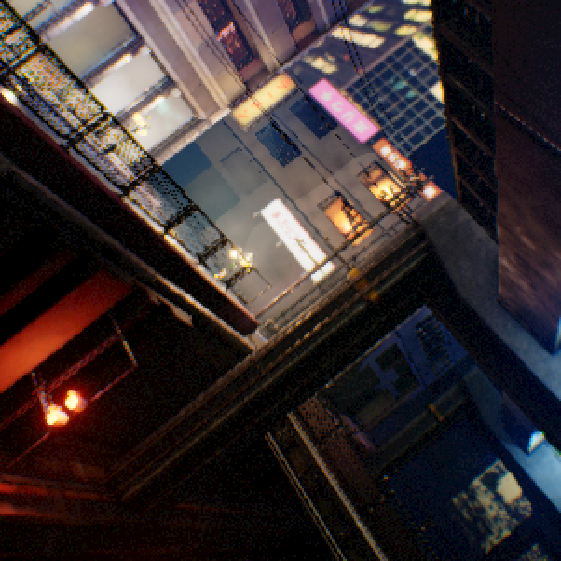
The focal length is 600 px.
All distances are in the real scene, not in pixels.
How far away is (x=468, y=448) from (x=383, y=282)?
64.1 m

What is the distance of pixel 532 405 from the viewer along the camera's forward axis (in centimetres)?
1940

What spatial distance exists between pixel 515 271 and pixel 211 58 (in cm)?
1641

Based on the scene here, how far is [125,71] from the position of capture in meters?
31.1

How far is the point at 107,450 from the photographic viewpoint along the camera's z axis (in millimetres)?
23029

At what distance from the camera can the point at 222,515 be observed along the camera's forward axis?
29318 mm

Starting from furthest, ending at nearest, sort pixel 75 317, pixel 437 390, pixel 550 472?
pixel 437 390 > pixel 550 472 > pixel 75 317

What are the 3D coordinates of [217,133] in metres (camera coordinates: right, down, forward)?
(-4.52, -10.56, 40.84)

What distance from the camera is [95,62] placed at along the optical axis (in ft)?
101

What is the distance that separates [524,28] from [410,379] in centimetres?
4162

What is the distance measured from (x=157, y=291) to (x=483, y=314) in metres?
10.1

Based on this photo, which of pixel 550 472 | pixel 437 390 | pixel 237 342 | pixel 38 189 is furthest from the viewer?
pixel 437 390

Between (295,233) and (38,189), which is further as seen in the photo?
(295,233)

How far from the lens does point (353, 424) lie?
140ft

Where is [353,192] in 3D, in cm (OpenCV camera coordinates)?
(438, -553, 3593)

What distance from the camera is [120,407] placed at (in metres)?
21.6

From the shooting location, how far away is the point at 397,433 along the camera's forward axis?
45.1m

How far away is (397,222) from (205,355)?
53.2ft

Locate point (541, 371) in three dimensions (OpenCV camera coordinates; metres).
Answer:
(7.57, 2.47, 18.27)

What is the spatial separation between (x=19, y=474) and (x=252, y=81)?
761 inches

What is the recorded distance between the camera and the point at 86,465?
21149 millimetres

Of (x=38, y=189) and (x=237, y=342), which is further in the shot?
(x=237, y=342)

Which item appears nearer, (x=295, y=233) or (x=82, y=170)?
(x=82, y=170)
